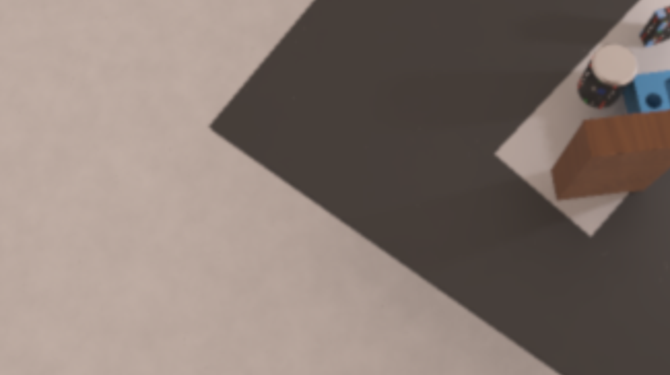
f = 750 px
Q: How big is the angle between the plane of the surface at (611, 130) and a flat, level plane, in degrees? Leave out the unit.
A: 0
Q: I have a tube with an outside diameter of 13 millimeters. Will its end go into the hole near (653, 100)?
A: yes
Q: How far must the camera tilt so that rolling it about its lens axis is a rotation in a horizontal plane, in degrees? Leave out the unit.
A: 16
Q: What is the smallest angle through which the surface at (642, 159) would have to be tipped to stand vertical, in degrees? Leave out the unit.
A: 1
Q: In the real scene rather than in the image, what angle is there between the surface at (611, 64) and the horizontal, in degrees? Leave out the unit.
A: 0
